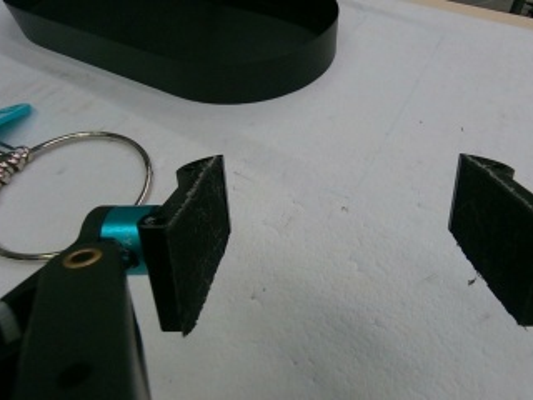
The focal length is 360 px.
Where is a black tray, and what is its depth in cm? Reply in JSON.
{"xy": [234, 50], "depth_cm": 28.4}
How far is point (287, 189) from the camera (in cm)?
19.4
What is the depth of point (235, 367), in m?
0.137
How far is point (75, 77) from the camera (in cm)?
26.2
